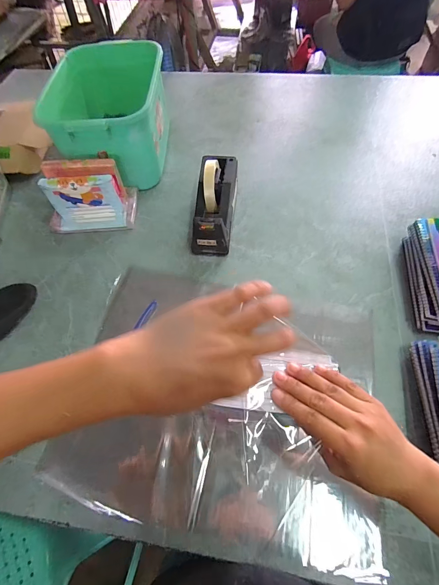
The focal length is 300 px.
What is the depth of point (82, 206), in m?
0.619
